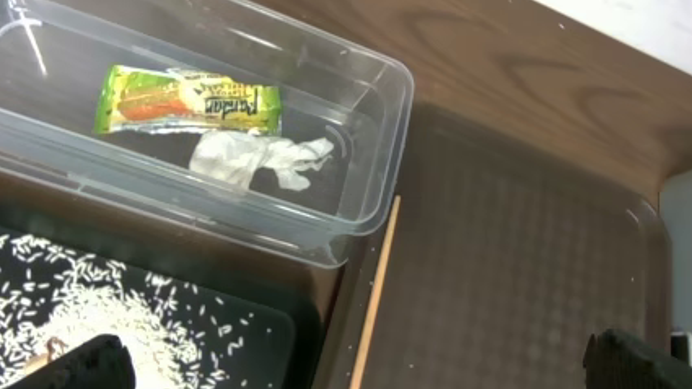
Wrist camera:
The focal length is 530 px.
What's the overall length of the snack wrapper at (179, 100) (centimetres)?

About 13 centimeters.

How far is the snack wrapper at (179, 100) from me, looking through this camera (centimetres)?

Its depth is about 41 centimeters.

